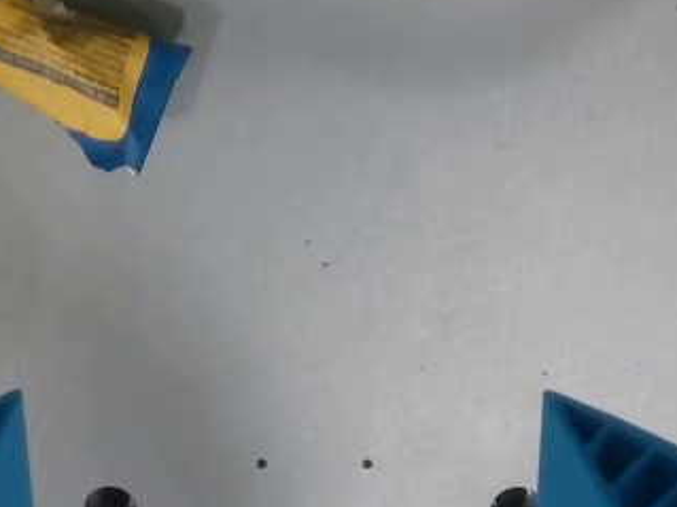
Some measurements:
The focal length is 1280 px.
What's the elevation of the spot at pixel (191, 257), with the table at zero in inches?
0.0 inches
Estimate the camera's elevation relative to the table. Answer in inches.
15.2 inches
